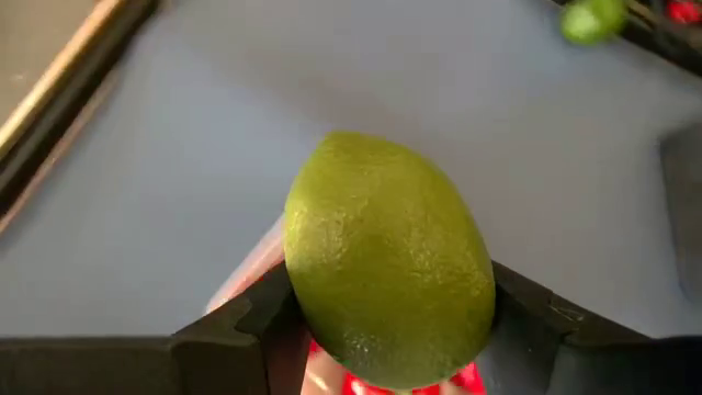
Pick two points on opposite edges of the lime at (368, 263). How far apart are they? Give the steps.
True size ≈ 4.4 cm
Edge pixels: (285, 263), (490, 263)
Size in pixels = 490 - 285 = 205 px
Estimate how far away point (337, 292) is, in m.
0.071
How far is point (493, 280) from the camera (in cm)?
7.7
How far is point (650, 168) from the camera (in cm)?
35.2
